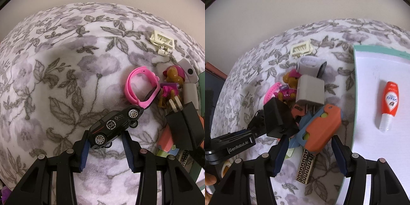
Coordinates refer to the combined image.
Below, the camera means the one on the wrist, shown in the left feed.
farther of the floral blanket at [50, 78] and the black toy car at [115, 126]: floral blanket
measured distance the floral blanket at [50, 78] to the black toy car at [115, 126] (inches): 4.9
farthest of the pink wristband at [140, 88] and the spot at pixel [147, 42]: spot at pixel [147, 42]
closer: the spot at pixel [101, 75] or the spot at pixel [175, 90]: spot at pixel [175, 90]
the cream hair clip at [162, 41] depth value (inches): 5.4
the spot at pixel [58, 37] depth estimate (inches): 6.5
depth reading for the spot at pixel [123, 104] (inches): 5.2
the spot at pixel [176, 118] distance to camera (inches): 3.5
